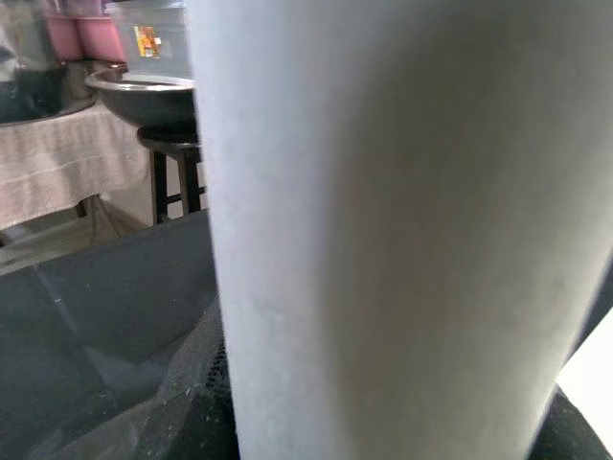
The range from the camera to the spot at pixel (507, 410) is 6.0cm.
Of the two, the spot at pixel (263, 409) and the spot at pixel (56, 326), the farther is the spot at pixel (56, 326).
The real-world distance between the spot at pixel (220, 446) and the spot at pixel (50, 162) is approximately 74.9cm.
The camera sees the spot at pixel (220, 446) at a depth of 6.2cm.
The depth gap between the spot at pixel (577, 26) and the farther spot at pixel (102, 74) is 61.1cm.
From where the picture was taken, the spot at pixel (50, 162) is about 66.2cm away.
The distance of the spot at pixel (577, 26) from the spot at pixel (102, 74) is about 75.3cm.
